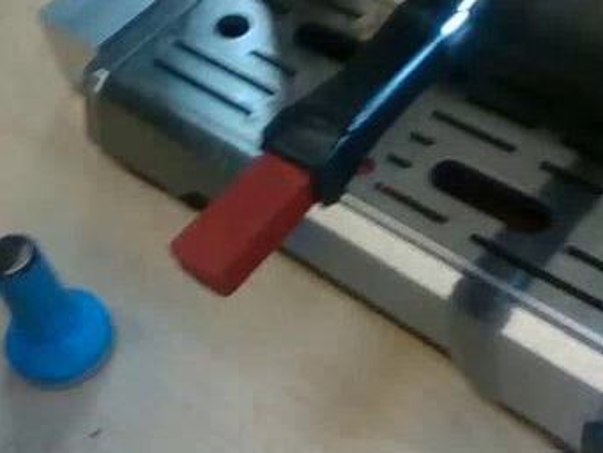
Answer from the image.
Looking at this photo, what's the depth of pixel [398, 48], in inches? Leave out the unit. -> 14.1
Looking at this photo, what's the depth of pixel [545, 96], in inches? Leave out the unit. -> 18.8
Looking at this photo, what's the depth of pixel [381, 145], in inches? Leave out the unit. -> 18.6
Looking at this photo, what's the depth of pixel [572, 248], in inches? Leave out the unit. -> 16.7
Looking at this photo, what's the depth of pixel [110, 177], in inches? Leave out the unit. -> 22.1
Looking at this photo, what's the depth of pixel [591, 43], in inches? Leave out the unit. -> 18.4
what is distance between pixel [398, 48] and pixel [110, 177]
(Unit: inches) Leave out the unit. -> 9.6
